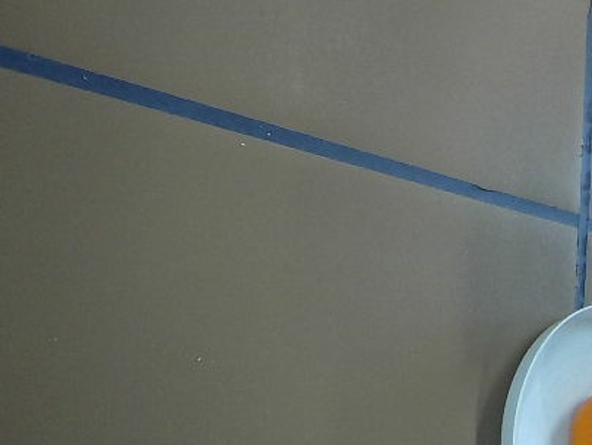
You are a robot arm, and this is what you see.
In camera coordinates, the surface at (75, 160) has a depth of 325 millimeters.
In camera coordinates, the surface at (383, 283) has a depth of 400 millimeters.
In camera coordinates, the surface at (165, 16) has a depth of 353 millimeters.
